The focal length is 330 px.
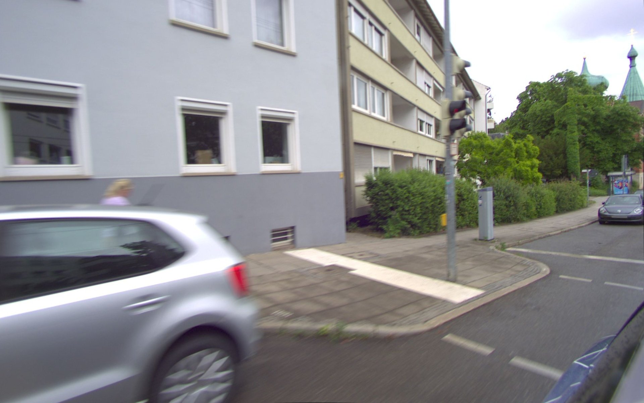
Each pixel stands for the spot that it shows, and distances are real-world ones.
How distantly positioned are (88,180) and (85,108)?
1180 mm

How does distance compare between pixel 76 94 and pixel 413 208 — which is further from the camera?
pixel 413 208

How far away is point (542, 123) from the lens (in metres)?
47.9

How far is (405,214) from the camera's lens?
11.1 m

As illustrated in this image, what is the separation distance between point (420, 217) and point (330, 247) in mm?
4368

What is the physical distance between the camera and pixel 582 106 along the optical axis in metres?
43.1

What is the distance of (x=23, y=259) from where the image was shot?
2722mm

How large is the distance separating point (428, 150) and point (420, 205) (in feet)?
39.1

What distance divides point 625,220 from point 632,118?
35.7 meters

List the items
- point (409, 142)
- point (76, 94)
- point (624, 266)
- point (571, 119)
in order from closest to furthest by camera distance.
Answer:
point (76, 94) < point (624, 266) < point (409, 142) < point (571, 119)

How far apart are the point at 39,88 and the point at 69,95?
0.39m

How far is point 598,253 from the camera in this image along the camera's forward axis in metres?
8.81

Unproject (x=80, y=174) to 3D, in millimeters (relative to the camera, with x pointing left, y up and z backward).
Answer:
(4060, 384, -5706)

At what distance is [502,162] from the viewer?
24.4 m

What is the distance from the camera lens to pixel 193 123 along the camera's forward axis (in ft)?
33.9

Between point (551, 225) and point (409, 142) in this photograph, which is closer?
point (551, 225)

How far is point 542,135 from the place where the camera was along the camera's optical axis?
1763 inches

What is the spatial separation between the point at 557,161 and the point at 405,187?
39456mm

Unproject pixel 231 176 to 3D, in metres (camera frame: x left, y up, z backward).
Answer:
(1.88, 0.45, -7.26)

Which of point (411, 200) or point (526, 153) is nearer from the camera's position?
point (411, 200)

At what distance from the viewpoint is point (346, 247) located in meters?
8.86

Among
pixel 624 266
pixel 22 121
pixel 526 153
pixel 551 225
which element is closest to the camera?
pixel 624 266

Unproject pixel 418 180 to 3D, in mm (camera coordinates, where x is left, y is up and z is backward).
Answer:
(-3510, 583, -11610)
